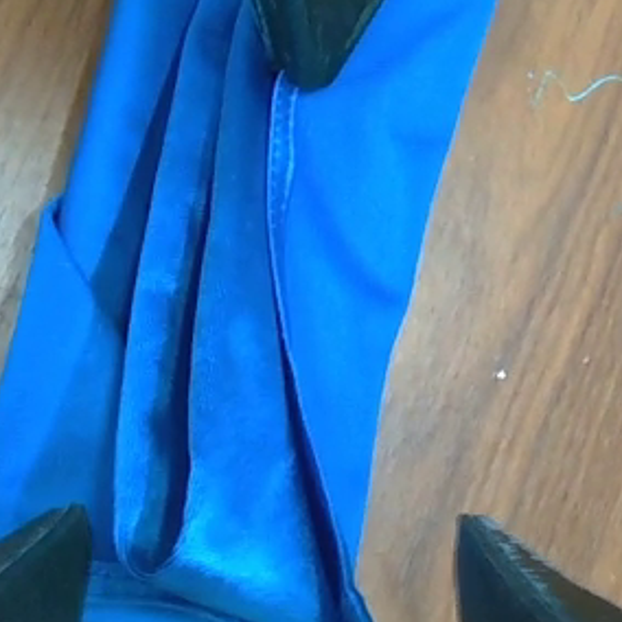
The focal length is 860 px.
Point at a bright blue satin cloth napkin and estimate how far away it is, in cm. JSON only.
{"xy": [231, 237], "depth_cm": 18.5}
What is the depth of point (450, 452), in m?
0.230
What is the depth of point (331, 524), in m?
0.174
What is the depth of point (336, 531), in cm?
17.3
